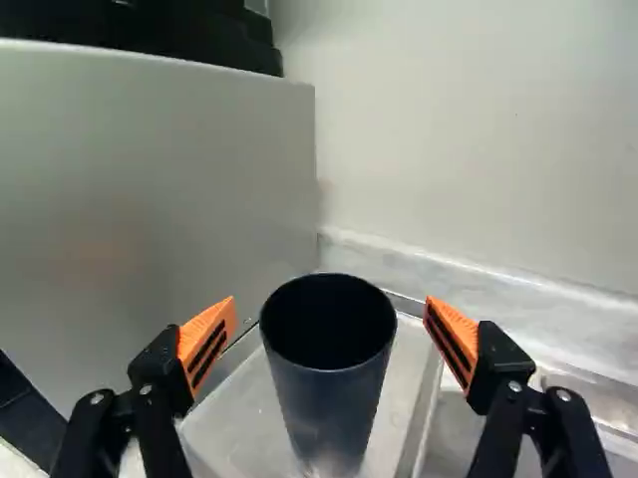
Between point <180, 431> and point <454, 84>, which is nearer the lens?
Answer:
point <180, 431>
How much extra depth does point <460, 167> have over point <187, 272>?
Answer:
0.102 m
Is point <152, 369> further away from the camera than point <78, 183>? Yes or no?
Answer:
no
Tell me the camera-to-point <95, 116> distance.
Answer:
0.143 m
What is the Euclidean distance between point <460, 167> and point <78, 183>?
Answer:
0.388 m
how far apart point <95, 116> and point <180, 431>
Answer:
0.283 m
